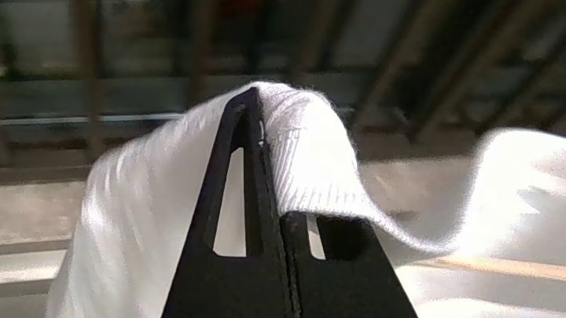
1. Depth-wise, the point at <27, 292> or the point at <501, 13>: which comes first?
Of the point at <27, 292> and the point at <501, 13>, the lower depth value goes to the point at <501, 13>.
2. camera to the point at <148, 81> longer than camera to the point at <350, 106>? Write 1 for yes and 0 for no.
0
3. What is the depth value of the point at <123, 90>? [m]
The point at <123, 90> lies at roughly 0.676 m from the camera.
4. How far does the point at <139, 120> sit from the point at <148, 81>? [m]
Measured point to point, the point at <148, 81> and the point at <139, 120> are 0.097 m apart.
